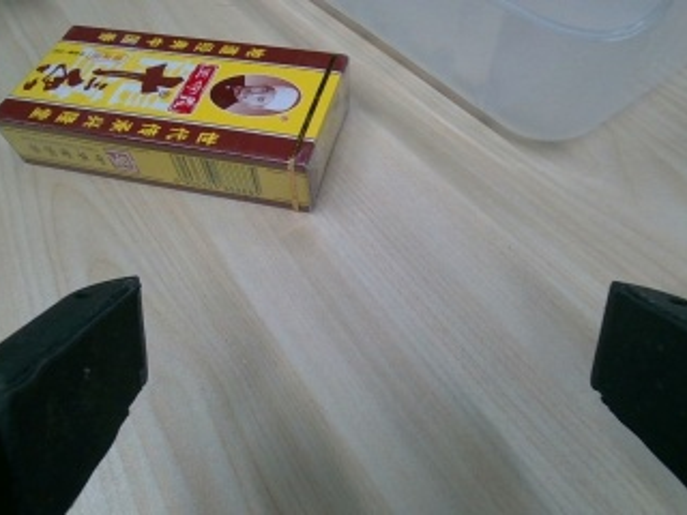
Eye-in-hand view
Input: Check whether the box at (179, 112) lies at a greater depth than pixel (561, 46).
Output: yes
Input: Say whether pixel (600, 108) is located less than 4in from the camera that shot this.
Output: no
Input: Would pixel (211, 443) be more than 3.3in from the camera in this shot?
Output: yes
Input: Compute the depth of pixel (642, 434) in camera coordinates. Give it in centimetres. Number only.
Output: 8.3
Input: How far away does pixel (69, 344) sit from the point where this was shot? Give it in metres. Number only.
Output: 0.063
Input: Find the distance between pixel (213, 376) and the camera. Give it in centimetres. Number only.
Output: 13.2
